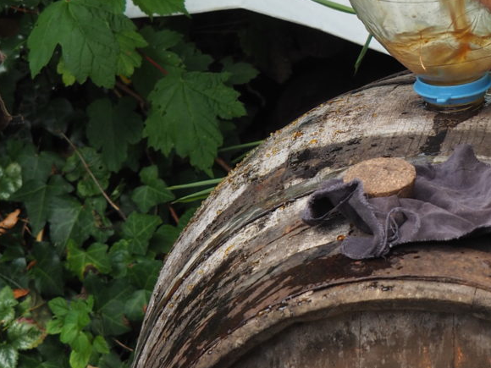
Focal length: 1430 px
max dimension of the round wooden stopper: 51 mm
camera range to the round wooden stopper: 1028 mm
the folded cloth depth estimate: 1004 mm
